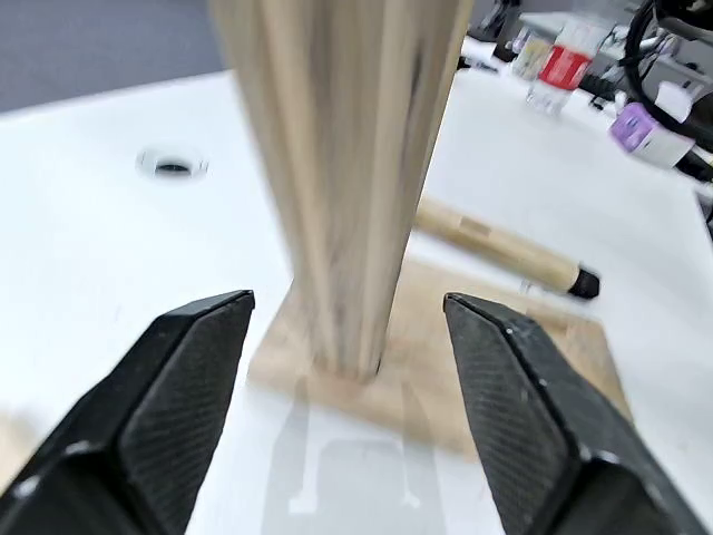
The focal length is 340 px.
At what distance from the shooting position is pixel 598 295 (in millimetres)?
325

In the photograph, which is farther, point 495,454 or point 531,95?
point 531,95

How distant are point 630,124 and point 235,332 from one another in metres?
0.95

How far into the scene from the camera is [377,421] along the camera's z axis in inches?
6.94

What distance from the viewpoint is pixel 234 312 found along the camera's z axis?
0.294ft

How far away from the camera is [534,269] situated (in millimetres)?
303

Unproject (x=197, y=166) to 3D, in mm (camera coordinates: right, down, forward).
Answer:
(-147, -110, 313)

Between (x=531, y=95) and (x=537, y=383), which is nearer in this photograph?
(x=537, y=383)

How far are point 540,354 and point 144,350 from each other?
7.4 centimetres

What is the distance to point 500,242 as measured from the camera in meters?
0.30

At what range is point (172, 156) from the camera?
312 mm

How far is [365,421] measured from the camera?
177 millimetres

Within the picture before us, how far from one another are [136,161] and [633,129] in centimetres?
90.2

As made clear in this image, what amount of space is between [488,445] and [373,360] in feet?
0.32

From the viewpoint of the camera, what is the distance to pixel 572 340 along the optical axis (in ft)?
0.76

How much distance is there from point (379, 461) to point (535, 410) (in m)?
0.13

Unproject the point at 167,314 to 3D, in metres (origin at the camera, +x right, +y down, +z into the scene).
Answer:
(-0.041, 0.006, 0.073)

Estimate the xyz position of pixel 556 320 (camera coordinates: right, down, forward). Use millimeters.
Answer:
(149, 26, 252)

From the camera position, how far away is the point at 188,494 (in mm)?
65

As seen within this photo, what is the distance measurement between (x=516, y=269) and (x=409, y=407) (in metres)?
0.19

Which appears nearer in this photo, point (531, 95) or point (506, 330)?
point (506, 330)
